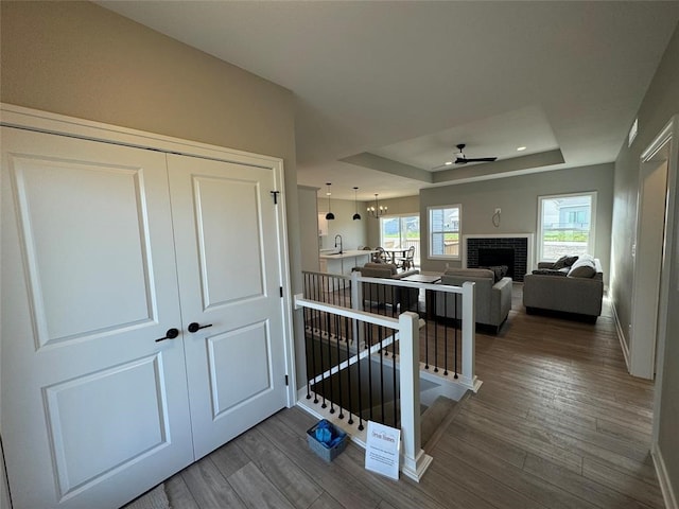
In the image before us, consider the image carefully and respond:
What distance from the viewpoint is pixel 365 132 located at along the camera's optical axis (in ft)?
11.1

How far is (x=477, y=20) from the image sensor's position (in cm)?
163

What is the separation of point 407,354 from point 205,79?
2263mm

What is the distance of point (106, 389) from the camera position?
151 centimetres

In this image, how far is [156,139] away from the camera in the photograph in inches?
64.3

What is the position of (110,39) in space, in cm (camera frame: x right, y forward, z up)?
(-125, 150, 117)

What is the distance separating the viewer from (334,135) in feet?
11.4

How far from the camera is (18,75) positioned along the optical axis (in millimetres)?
1249

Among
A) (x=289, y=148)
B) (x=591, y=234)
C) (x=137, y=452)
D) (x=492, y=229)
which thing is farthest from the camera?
(x=492, y=229)

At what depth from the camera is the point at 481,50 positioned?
1.90m

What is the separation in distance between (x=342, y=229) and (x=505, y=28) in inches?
367

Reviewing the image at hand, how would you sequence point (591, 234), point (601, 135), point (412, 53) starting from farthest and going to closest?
point (591, 234)
point (601, 135)
point (412, 53)

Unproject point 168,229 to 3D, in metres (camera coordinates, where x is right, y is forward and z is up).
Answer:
(-1.06, 1.70, 0.15)

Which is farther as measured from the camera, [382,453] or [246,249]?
[246,249]

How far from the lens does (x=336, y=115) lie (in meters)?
2.89

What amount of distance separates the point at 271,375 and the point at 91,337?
49.0 inches

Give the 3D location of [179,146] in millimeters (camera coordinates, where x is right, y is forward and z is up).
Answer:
(-1003, 1726, 676)

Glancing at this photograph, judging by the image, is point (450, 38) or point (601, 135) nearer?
point (450, 38)

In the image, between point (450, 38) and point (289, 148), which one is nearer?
point (450, 38)

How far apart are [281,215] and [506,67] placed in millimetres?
2088

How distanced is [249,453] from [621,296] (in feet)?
16.0

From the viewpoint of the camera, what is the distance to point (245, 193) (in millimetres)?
2061

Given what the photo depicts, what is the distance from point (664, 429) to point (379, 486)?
5.64 feet
